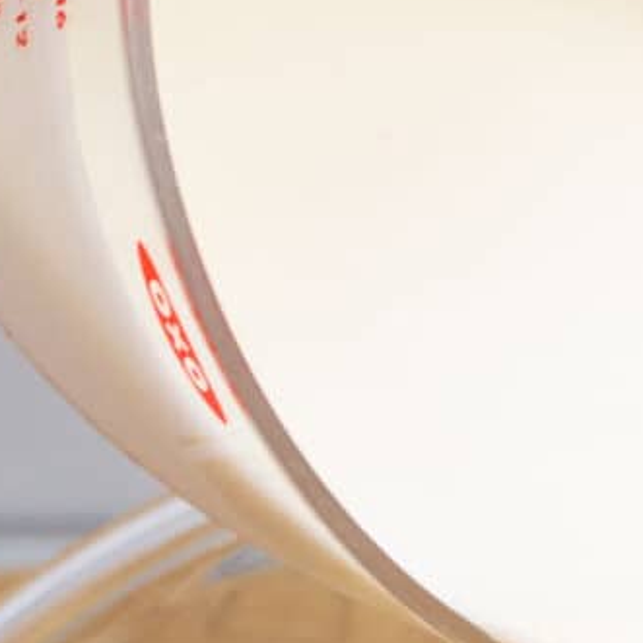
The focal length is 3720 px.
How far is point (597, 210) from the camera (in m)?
0.541
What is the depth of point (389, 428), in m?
0.518
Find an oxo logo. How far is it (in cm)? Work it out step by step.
Position in the image: (177, 335)
Edges: (136, 243), (224, 426)
Size in pixels = √((224 − 136)² + (426 − 243)²) = 203 px
Physical size ≈ 2.6 cm
Depth = focal length × physical size ÷ size in pixels = 3720 × 2.6 ÷ 203 = 47.6 cm
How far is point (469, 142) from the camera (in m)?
0.538
